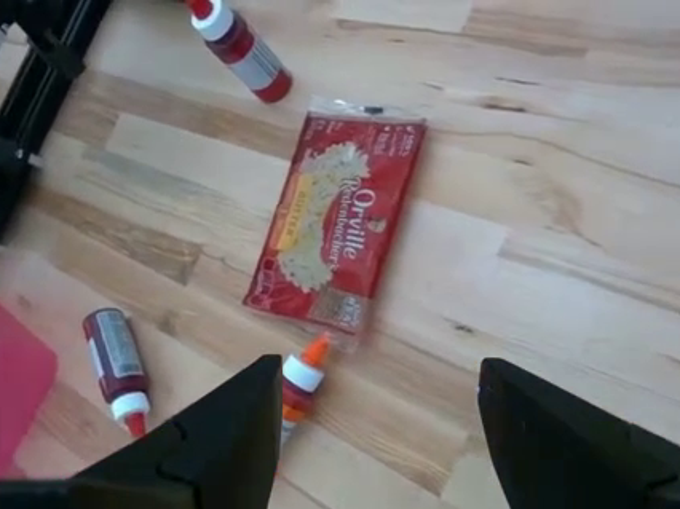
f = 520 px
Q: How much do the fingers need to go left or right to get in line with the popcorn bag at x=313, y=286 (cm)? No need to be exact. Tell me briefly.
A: Measured left/right from the fingertips, the popcorn bag at x=313, y=286 sits 3 cm to the left.
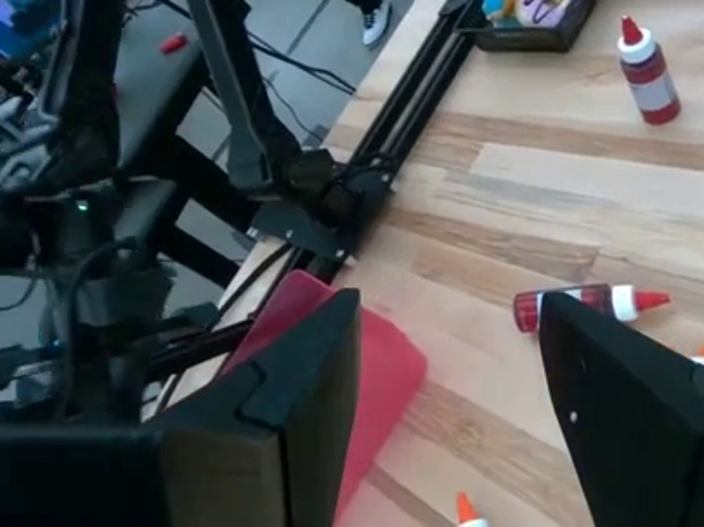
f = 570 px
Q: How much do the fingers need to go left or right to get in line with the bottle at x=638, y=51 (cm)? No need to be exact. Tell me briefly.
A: Measured left/right from the fingertips, the bottle at x=638, y=51 sits 19 cm to the right.
